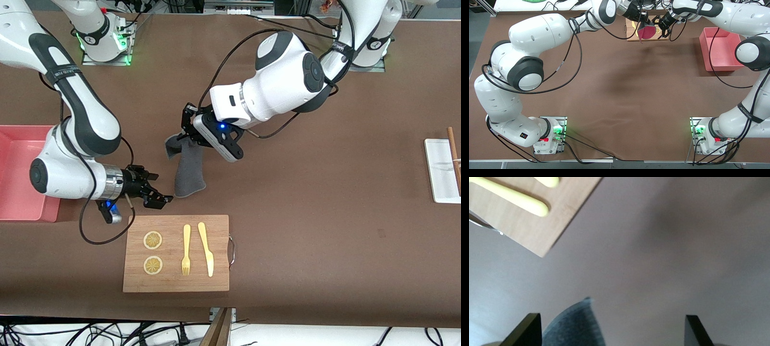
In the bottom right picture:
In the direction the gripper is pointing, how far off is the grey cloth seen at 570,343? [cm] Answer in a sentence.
Measured along the approach axis, the fingertips are short of the grey cloth seen at 570,343 by 0.6 centimetres.

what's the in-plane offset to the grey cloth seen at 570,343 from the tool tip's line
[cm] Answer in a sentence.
In the plane at right angles to the fingers, the tool must move to align with the grey cloth seen at 570,343 by 3.3 centimetres left and 2.1 centimetres down.

